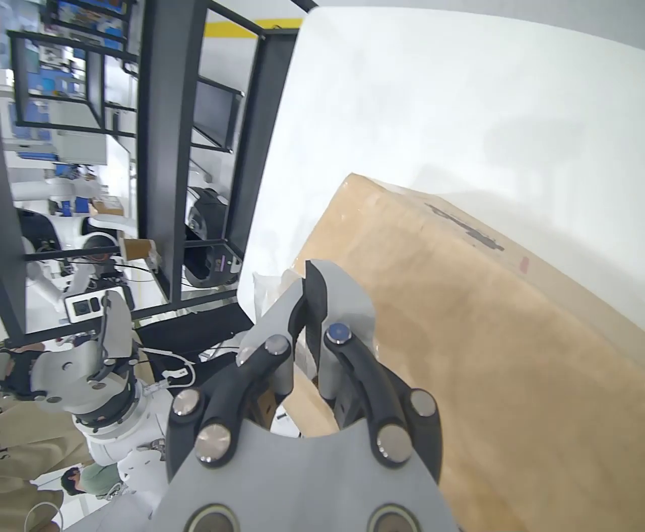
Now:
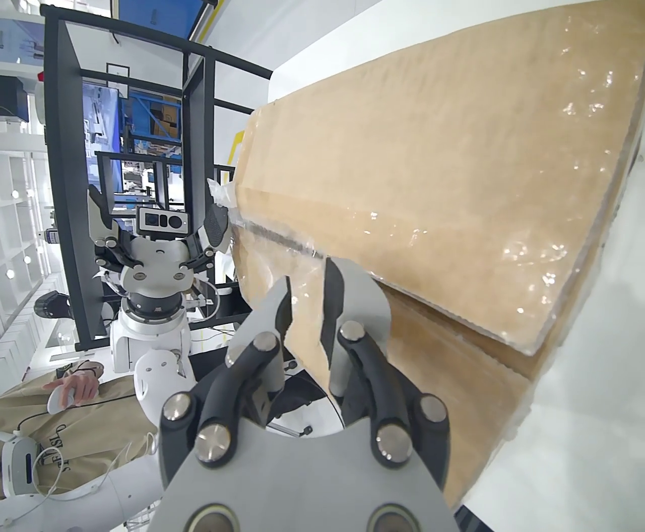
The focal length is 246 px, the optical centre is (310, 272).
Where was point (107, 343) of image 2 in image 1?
[40, 337]
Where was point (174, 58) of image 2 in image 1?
out of view
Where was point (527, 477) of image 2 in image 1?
out of view
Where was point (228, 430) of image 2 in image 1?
on the gripper
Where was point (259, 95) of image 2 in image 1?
out of view
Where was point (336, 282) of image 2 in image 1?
on the gripper
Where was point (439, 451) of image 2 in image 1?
on the gripper
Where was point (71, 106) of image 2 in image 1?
out of view
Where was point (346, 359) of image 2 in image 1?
on the gripper
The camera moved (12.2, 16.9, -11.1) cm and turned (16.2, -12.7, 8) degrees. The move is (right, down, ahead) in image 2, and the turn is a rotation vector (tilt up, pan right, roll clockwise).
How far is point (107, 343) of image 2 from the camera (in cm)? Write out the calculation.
Same point in image 1: (40, 337)
Lens distortion: too large to triangulate
Estimated depth ≈ 66.3 cm
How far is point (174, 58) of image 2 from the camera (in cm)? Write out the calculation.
Same point in image 1: out of view, so can't triangulate
Estimated depth ≈ 317.8 cm
